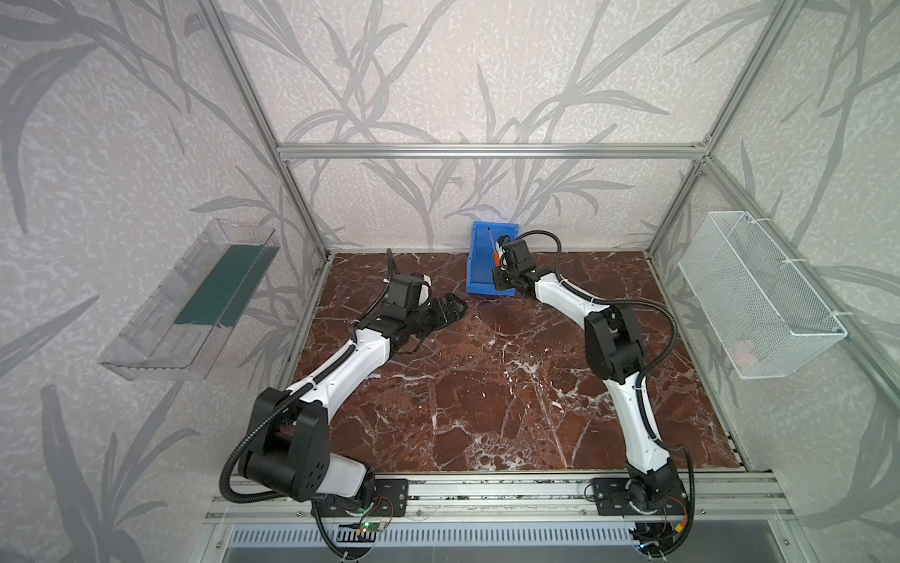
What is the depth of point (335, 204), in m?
1.117
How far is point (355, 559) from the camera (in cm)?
68.8
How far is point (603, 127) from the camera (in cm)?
94.2
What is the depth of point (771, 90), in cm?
78.7
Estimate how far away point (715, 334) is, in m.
0.798
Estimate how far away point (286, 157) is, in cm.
96.7
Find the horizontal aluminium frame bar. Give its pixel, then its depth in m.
(284, 151), 0.955 m
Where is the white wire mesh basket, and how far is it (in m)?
(779, 331), 0.623 m
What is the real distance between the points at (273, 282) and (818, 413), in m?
1.319
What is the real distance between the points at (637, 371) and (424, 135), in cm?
78.4
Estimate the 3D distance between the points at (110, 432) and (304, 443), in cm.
39.3
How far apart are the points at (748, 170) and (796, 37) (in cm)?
27.0
